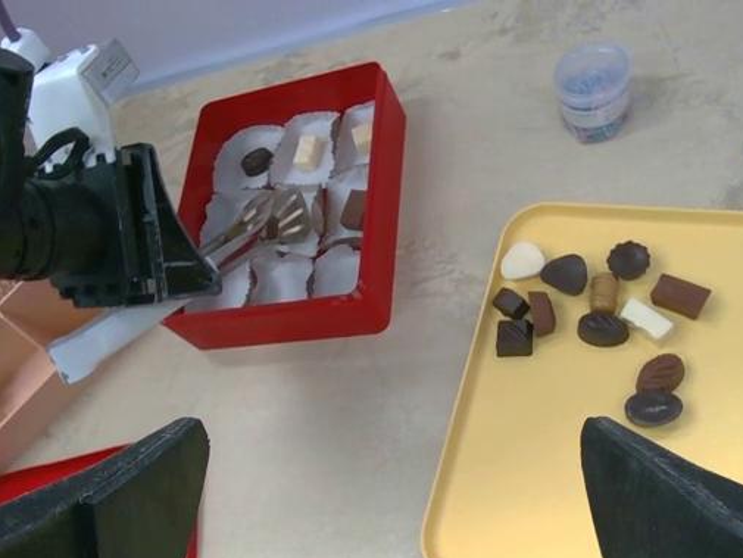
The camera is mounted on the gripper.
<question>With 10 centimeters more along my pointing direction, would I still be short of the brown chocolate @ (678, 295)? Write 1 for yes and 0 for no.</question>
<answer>1</answer>
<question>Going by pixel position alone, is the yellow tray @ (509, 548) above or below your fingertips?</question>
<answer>Below.</answer>
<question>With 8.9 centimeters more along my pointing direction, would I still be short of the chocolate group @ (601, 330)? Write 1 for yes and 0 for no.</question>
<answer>1</answer>
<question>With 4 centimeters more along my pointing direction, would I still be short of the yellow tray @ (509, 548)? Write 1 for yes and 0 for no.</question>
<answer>1</answer>
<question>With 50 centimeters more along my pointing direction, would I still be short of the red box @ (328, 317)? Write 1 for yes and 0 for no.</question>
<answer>0</answer>
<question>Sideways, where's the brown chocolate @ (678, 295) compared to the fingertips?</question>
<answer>19.8 centimeters right.</answer>
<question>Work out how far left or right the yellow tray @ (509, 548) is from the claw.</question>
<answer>7.7 centimeters right.</answer>
